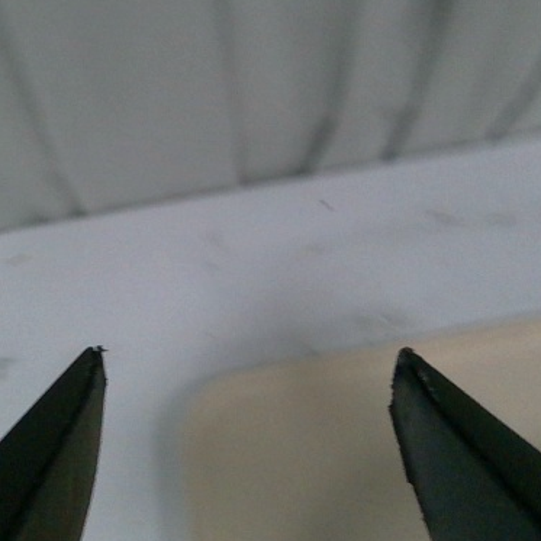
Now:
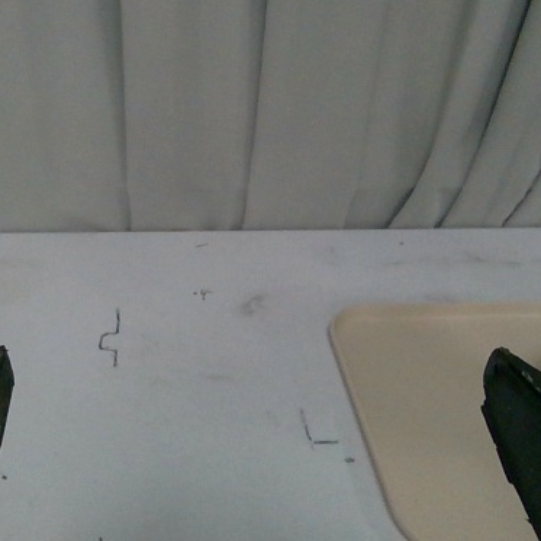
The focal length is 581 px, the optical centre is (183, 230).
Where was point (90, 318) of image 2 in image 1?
out of view
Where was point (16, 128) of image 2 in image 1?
out of view
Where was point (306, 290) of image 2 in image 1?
[165, 333]
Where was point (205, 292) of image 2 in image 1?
[5, 361]
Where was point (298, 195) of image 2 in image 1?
[143, 165]
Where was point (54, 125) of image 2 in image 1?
out of view
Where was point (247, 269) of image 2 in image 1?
[77, 300]
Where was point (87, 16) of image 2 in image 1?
out of view
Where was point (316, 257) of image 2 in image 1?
[190, 257]
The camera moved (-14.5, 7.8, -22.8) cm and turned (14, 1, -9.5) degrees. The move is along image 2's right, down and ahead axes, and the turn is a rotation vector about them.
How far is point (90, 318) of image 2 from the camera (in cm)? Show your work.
In image 1: out of view, so can't triangulate
Depth ≈ 49.9 cm
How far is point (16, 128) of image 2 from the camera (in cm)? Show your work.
In image 1: out of view, so can't triangulate
Depth ≈ 52.1 cm
